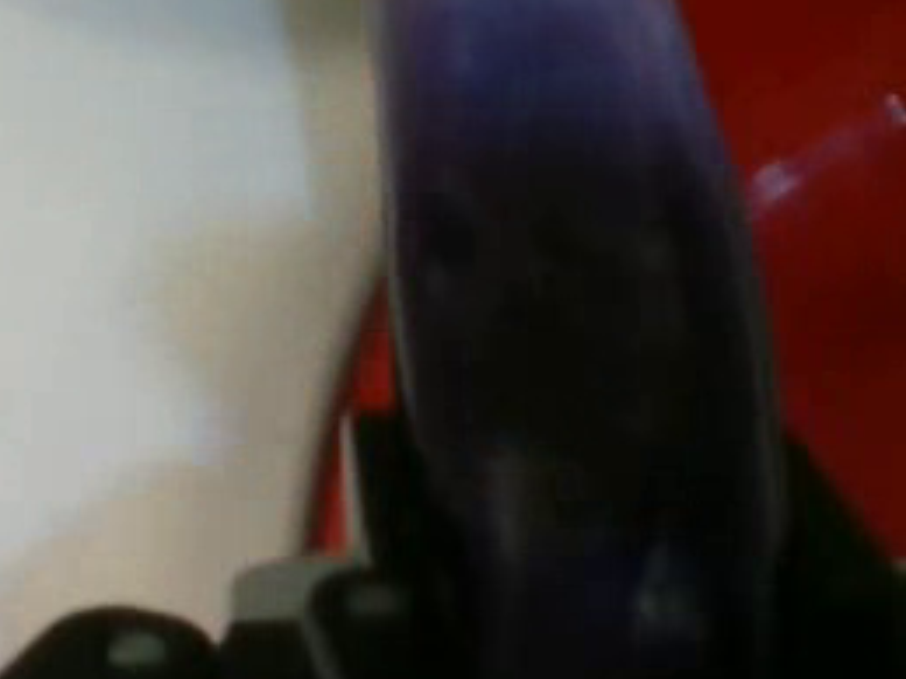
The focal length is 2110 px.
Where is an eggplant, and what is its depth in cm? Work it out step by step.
Position in the image: (585, 358)
Edges: (381, 161), (710, 115)
Apparent span = √((710 − 381)² + (161 − 115)²) = 332 px
Actual span ≈ 2.5 cm
Depth = focal length × actual span ÷ apparent span = 2110 × 2.5 ÷ 332 = 15.9 cm
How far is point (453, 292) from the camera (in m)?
0.157
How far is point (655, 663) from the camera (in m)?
0.149
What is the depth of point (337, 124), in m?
0.340
